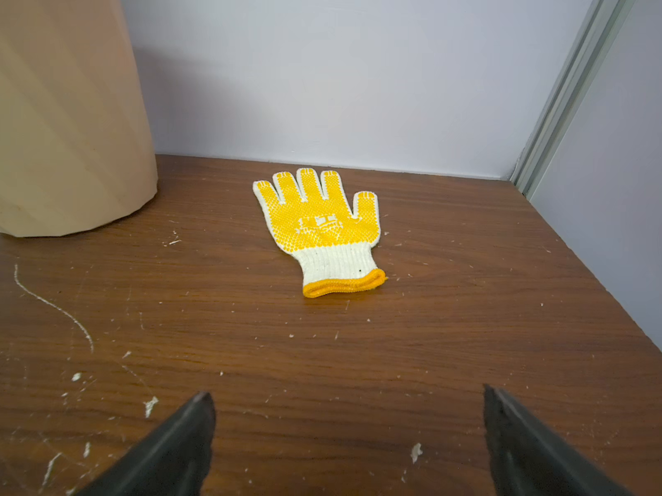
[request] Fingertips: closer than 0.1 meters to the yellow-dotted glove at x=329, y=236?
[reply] no
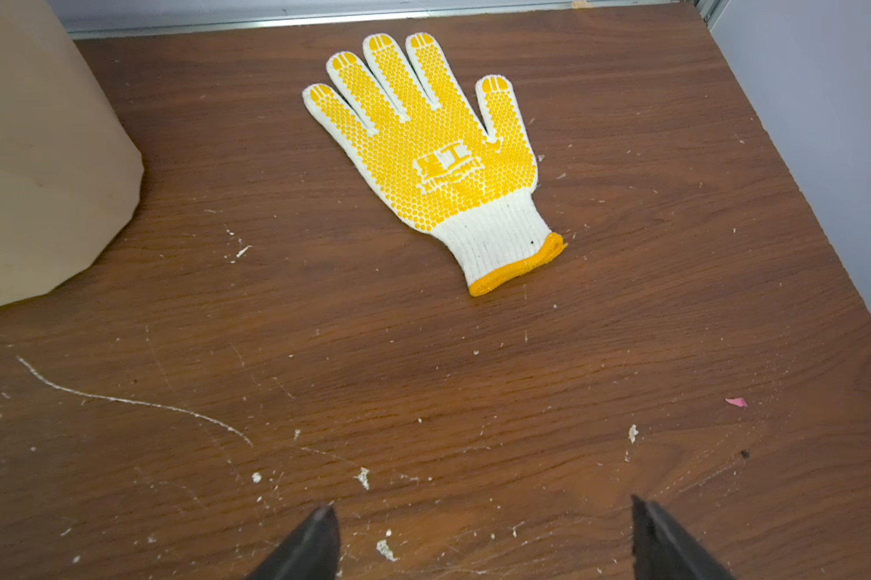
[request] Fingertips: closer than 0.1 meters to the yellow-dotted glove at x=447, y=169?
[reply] no
